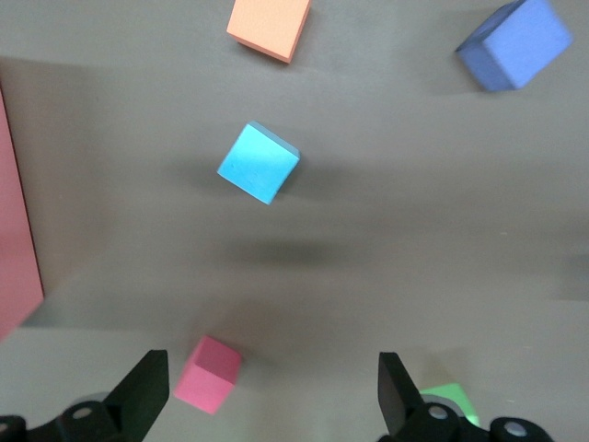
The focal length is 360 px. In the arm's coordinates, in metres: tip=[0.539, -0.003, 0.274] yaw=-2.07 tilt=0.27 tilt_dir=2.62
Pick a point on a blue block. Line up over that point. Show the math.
Blue block: pixel (260, 160)
Spot straight below the gripper: (289, 194)
Gap right in the picture ~ -0.026 m
Gap up in the picture ~ 0.052 m
Picture right, in the arm's axes = (cos(yaw), sin(yaw)) = (cos(-2.07), sin(-2.07)) = (-0.479, -0.878)
Picture up, in the arm's axes = (-sin(yaw), cos(yaw)) = (0.878, -0.479)
Move = gap right * picture right + gap up * picture up = -0.026 * (-0.479, -0.878) + 0.052 * (0.878, -0.479) = (0.058, -0.002) m
Target = tip + move = (0.539, -0.003) + (0.058, -0.002) = (0.597, -0.005) m
Distance to move = sqrt(0.058**2 + (-0.002)**2) = 0.058 m
Lined up before moving (within 0.02 m)? 0.058 >= 0.02, so no
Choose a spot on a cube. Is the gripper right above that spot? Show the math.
Cube: pixel (207, 381)
Spot straight below the gripper: (289, 194)
Gap right in the picture ~ -0.108 m
Gap up in the picture ~ -0.223 m
Picture right, in the arm's axes = (cos(yaw), sin(yaw)) = (cos(-2.07), sin(-2.07)) = (-0.479, -0.878)
Picture up, in the arm's axes = (-sin(yaw), cos(yaw)) = (0.878, -0.479)
Move = gap right * picture right + gap up * picture up = -0.108 * (-0.479, -0.878) + (-0.223) * (0.878, -0.479) = (-0.144, 0.202) m
Target = tip + move = (0.539, -0.003) + (-0.144, 0.202) = (0.395, 0.199) m
Distance to move = sqrt((-0.144)**2 + 0.202**2) = 0.248 m
Lined up (within 0.02 m)? 0.248 >= 0.02, so no
